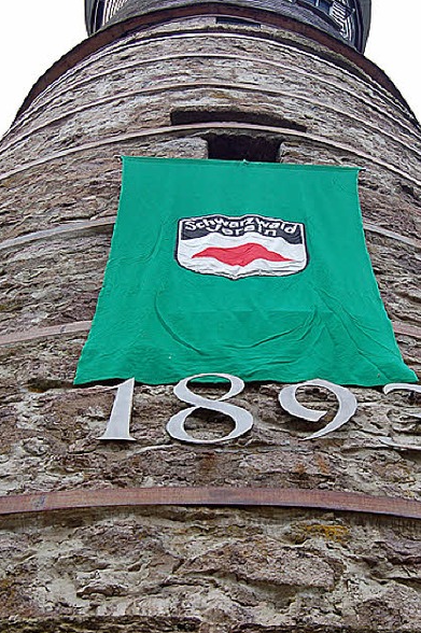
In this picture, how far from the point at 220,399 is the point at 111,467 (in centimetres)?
51

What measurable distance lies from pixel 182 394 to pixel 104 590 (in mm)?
971

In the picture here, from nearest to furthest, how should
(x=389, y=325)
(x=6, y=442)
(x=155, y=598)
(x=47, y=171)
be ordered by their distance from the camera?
(x=155, y=598) → (x=6, y=442) → (x=389, y=325) → (x=47, y=171)

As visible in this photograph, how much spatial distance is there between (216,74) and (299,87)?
2.04ft

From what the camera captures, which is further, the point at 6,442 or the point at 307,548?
the point at 6,442

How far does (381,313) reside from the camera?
3962 mm

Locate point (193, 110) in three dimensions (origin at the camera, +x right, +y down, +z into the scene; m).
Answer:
(-0.11, -1.36, 6.23)

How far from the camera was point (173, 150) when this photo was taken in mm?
5658

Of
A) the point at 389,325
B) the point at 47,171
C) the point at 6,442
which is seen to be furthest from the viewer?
the point at 47,171

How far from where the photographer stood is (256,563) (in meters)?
2.59

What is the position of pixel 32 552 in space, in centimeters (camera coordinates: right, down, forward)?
(-51, 67, 267)

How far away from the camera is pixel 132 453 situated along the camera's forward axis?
3.07 meters

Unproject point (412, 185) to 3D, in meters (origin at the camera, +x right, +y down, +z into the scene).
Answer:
(1.26, -0.81, 5.81)

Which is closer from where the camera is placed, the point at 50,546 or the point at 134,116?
the point at 50,546

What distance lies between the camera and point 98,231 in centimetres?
469

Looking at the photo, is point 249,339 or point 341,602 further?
point 249,339

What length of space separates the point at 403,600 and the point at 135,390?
129 cm

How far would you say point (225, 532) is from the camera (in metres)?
2.71

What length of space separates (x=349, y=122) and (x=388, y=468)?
13.4 feet

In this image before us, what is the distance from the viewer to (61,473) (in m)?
2.99

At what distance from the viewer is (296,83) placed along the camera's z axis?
7.05 meters

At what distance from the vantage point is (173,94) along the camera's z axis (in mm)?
6540

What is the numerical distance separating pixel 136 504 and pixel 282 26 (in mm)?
6567
